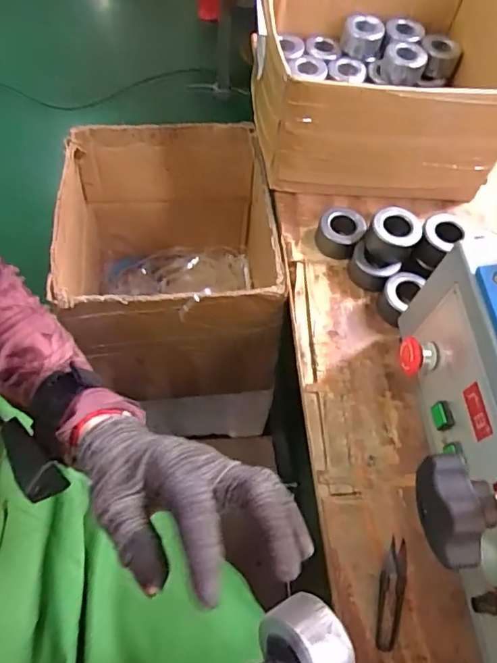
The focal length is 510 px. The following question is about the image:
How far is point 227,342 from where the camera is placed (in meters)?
0.748

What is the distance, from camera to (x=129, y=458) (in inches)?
12.39

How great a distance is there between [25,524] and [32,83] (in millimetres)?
1831

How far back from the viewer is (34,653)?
44.8cm

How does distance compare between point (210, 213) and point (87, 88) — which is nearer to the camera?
point (210, 213)

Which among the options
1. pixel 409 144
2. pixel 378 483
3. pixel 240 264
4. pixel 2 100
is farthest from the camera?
pixel 2 100

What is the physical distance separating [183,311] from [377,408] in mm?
264

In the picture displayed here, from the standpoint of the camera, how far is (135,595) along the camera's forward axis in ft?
1.579

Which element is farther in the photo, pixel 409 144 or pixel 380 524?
pixel 409 144

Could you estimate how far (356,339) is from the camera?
0.622 meters

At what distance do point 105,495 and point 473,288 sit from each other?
0.349m

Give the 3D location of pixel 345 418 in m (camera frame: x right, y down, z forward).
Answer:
(0.108, 0.097, 0.572)

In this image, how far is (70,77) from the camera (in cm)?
189.3

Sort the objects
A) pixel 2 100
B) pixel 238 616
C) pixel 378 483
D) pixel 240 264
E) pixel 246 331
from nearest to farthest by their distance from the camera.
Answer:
pixel 238 616 < pixel 378 483 < pixel 246 331 < pixel 240 264 < pixel 2 100

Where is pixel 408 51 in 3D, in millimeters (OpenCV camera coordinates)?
(242, -423, 775)

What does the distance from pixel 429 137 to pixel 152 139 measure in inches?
16.05

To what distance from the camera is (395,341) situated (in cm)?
62.2

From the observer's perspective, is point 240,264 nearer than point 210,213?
No

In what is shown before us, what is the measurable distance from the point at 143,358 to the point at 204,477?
47.3cm

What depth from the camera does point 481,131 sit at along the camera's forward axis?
2.059ft

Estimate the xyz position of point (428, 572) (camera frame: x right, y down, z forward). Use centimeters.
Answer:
(17.7, 23.7, 50.5)

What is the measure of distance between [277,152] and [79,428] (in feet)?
1.536

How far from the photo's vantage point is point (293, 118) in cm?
61.9
